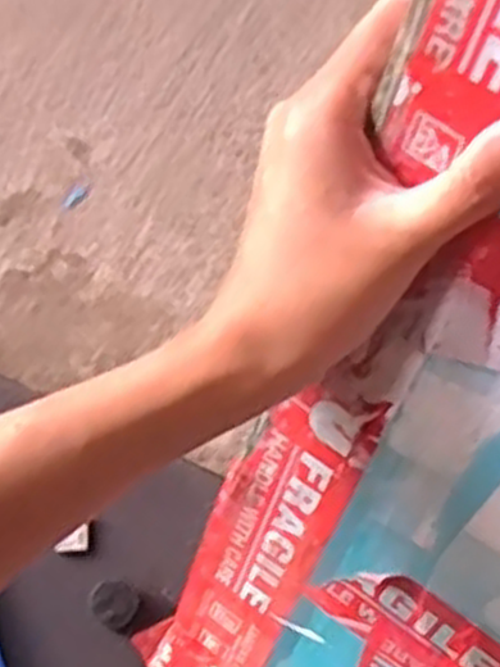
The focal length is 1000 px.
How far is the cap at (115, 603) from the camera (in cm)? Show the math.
Opposite edges: (117, 579), (117, 633)
Physical span ≈ 2.8 cm
Apparent span = 633 − 579 = 54 px
Distance from the camera = focal length × physical span / apparent span = 1000 × 2.8 / 54 = 51.9 cm
